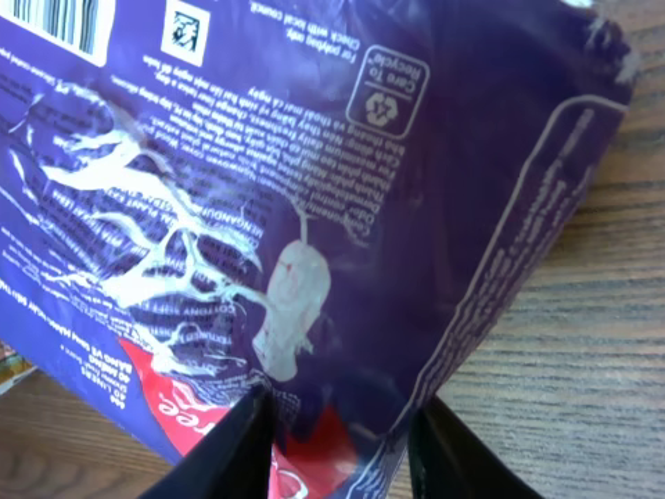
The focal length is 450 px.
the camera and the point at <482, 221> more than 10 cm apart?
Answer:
no
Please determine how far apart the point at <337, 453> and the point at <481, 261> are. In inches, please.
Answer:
approx. 1.8 in
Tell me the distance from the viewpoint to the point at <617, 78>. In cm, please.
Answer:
approx. 6.6 cm
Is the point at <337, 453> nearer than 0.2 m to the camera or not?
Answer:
yes
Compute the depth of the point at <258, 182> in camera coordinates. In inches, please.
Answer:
approx. 2.9 in
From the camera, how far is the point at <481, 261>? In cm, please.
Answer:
approx. 7.2 cm
